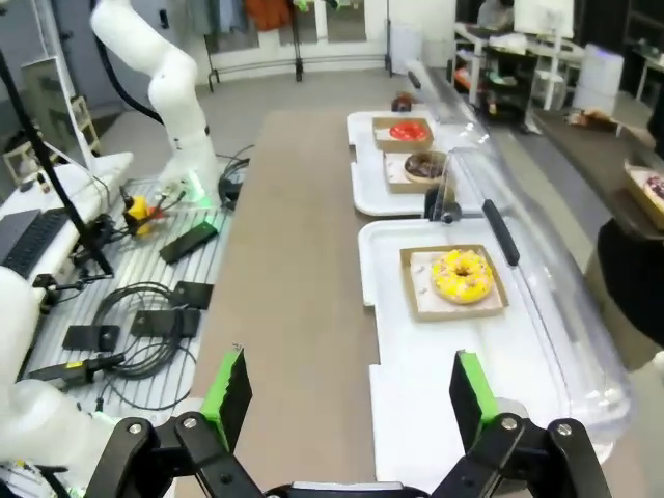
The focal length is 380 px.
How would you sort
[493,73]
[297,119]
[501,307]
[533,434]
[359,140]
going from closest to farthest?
[533,434]
[501,307]
[359,140]
[297,119]
[493,73]

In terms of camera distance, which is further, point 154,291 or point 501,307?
point 154,291

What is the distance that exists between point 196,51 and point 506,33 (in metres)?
2.908

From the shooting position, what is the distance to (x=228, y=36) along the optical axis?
3.321m

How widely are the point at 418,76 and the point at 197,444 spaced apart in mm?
806

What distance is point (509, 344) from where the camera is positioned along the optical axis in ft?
1.564

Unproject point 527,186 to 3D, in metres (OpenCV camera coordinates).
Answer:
(1.292, -0.482, 2.236)

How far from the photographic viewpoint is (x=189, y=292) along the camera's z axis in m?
0.769

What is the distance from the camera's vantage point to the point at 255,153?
90.9cm

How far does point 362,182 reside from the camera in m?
0.747

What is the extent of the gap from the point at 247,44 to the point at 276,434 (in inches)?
155.46

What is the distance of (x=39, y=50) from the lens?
8.542 feet

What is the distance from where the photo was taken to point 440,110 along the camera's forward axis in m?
0.608

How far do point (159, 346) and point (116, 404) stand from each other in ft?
0.486

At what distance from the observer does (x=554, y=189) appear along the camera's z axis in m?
2.208

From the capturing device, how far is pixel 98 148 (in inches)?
109.43

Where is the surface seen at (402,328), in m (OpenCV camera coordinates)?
(0.097, 0.097, 0.513)

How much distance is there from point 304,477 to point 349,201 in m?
0.511

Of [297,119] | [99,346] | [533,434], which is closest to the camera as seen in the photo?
[533,434]

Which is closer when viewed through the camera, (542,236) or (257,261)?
(542,236)

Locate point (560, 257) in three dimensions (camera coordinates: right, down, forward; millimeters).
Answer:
(250, -1, 360)

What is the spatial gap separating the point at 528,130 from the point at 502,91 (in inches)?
16.04

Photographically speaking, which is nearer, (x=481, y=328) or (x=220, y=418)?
(x=220, y=418)
